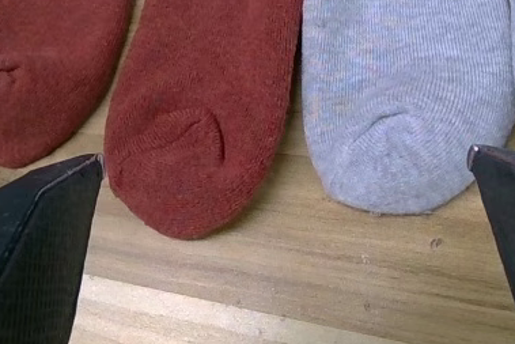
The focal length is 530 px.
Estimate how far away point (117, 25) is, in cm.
24.3
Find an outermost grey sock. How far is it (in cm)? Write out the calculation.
Pixel: (409, 82)
Edges: (303, 19), (506, 1)
Span in the image = √((506 - 303)² + (19 - 1)²) = 204 px
Actual span ≈ 7.6 cm
Distance from the camera = focal length × actual span / span in the image = 530 × 7.6 / 204 = 19.7 cm
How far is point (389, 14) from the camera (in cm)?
20.5
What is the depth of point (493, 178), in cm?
9.3
